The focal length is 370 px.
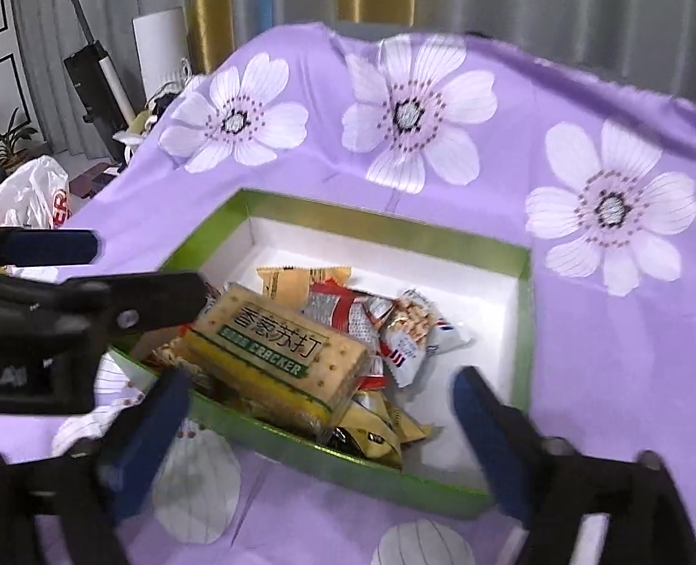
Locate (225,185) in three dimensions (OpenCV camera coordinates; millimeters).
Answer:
(-160, -127, 454)

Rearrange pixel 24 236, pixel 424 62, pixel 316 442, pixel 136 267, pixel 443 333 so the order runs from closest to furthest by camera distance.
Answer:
pixel 24 236, pixel 316 442, pixel 443 333, pixel 136 267, pixel 424 62

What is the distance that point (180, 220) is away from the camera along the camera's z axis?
407 millimetres

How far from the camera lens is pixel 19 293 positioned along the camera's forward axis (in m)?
0.062

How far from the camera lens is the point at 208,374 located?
229 millimetres

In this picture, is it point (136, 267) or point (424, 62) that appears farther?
point (424, 62)

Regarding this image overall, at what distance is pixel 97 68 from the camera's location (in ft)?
2.907

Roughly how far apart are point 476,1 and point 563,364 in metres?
0.808

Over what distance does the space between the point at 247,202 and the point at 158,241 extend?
12.6 cm

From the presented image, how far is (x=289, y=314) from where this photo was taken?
22.1cm

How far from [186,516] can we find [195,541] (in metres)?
0.019

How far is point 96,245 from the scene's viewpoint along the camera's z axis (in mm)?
164

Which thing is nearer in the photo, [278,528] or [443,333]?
[278,528]

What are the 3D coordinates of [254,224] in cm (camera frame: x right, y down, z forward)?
(-9.6, -5.9, 36.7)

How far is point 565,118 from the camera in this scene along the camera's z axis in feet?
1.225

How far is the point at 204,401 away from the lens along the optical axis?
0.185 meters

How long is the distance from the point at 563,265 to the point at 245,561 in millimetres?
411

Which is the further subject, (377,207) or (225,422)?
(377,207)

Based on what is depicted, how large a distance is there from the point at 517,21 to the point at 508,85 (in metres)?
0.460

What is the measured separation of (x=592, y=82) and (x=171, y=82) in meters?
1.079

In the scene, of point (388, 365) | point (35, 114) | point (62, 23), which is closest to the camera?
point (388, 365)

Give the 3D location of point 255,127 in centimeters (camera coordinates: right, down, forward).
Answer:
(-15.0, -25.5, 55.5)

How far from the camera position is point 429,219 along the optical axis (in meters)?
0.440
